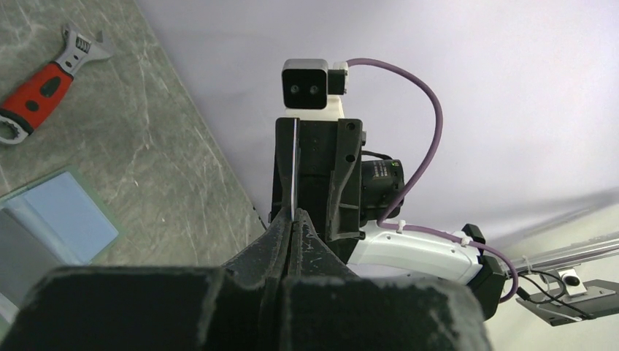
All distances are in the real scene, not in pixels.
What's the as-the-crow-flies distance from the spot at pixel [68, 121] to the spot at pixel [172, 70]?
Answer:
About 0.294 m.
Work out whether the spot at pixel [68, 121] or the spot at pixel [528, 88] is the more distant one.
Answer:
The spot at pixel [528, 88].
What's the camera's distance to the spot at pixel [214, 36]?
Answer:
About 0.666 m.
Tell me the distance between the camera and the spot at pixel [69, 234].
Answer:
About 0.335 m.
